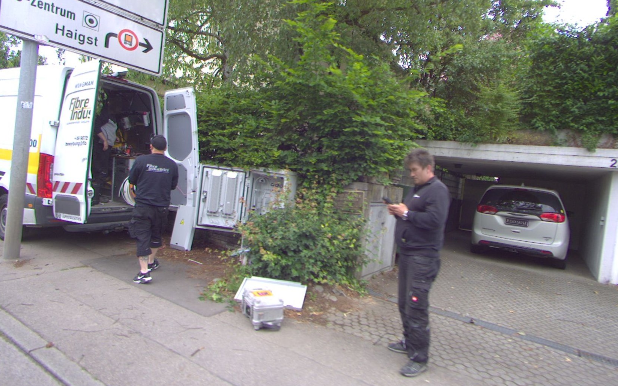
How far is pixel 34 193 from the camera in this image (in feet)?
17.2

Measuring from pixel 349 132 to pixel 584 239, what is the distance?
946 centimetres

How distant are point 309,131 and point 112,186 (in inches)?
144

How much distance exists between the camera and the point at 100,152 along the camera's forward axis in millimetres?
6157

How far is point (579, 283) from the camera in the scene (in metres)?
6.88

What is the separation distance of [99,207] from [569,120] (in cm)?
880

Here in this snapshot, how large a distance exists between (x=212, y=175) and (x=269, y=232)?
1542 millimetres

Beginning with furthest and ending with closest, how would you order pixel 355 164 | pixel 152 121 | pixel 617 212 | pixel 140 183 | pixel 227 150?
pixel 617 212 → pixel 152 121 → pixel 227 150 → pixel 355 164 → pixel 140 183

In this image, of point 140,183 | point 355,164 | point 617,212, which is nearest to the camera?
point 140,183

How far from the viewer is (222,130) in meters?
6.15

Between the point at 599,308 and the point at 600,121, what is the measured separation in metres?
3.92

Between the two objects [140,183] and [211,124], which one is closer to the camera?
[140,183]

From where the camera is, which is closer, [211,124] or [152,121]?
[211,124]

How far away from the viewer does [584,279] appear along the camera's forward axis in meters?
7.27

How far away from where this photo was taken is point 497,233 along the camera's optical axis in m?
8.08

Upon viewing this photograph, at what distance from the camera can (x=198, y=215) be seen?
566cm

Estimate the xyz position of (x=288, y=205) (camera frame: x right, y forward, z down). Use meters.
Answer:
(-0.28, 5.05, 0.16)

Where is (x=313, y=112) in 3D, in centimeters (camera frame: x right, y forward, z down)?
(7, 508, -106)

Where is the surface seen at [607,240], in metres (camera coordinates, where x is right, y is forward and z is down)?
(5.88, 7.15, 0.91)

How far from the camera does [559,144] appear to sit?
24.8 ft

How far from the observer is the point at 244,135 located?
18.8 ft

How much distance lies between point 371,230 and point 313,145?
169cm

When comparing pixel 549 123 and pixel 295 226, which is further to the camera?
pixel 549 123
